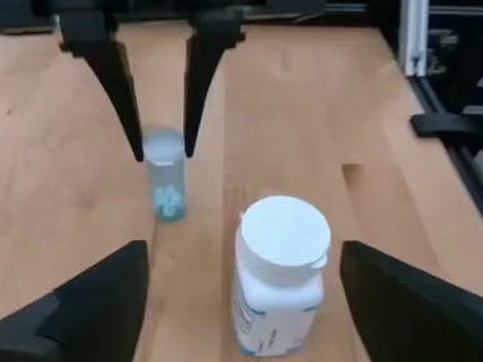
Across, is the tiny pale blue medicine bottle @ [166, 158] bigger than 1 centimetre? Yes.
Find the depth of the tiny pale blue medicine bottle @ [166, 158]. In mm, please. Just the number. 238
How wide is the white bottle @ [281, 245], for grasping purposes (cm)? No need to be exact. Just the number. 4
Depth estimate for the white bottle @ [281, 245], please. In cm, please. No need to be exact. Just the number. 17
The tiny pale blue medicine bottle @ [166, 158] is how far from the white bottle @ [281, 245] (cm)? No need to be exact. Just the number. 10
